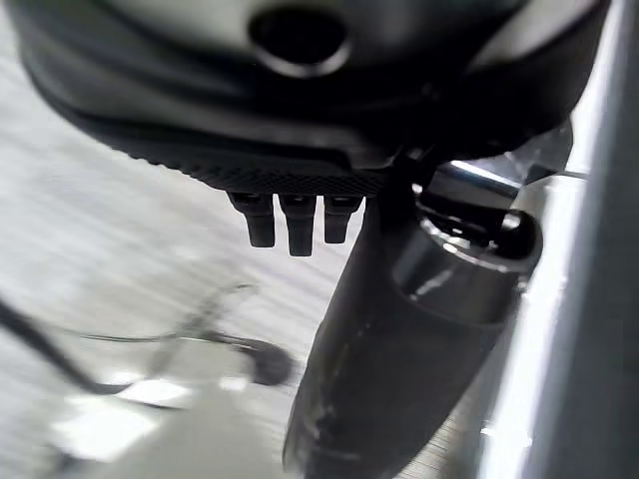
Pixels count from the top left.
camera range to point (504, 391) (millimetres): 526
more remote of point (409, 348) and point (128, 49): point (409, 348)
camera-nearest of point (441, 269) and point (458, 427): point (441, 269)
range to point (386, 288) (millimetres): 61
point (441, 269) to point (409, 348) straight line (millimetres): 19
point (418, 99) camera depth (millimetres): 47
